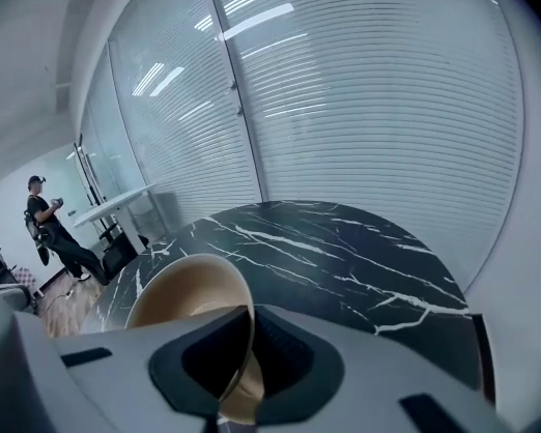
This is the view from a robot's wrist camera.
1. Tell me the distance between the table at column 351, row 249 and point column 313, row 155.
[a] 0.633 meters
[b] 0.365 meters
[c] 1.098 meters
[b] 0.365 meters
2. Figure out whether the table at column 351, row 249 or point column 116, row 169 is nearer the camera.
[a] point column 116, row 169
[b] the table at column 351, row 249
[b] the table at column 351, row 249
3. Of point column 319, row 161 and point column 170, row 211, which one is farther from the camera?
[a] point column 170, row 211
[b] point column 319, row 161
[a] point column 170, row 211
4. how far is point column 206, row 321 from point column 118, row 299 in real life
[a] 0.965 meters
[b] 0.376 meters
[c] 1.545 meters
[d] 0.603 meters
[b] 0.376 meters
